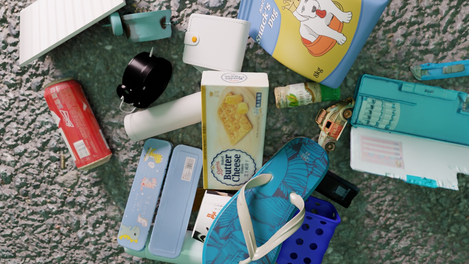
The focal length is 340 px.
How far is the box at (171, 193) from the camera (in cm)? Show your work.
Endpoints: (165, 140), (142, 257)
Physical size ≈ 22.1 cm
Apparent size = √((165 − 142)² + (257 − 140)²) = 119 px
Depth = focal length × physical size / apparent size = 340 × 22.1 / 119 = 63.1 cm
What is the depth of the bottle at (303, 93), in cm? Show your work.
Endpoints: (275, 98), (339, 88)
Physical size ≈ 11.5 cm
Apparent size = √((339 − 275)² + (98 − 88)²) = 65 px
Depth = focal length × physical size / apparent size = 340 × 11.5 / 65 = 60.2 cm
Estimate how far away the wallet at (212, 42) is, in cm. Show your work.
Endpoints: (184, 42), (247, 42)
Physical size ≈ 10.8 cm
Apparent size = 247 − 184 = 63 px
Depth = focal length × physical size / apparent size = 340 × 10.8 / 63 = 58.3 cm
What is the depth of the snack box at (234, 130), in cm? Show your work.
Endpoints: (233, 71), (230, 189)
Physical size ≈ 20.1 cm
Apparent size = √((233 − 230)² + (189 − 71)²) = 118 px
Depth = focal length × physical size / apparent size = 340 × 20.1 / 118 = 57.9 cm
